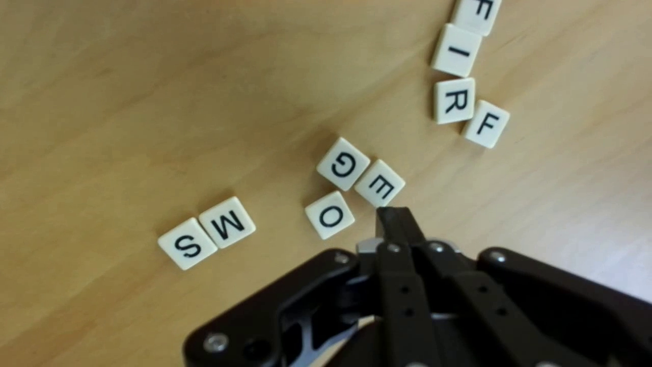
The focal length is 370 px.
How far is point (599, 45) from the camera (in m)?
0.184
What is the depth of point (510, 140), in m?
0.191
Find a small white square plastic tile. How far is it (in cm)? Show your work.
Pixel: (227, 222)
Edges: (208, 234), (246, 211)
Apparent span = sqrt((246 - 208)^2 + (234 - 211)^2) = 44 px
True span ≈ 1.9 cm
Distance = focal length * true span / apparent span = 370 * 1.9 / 44 = 16.0 cm
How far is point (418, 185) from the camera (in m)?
0.187
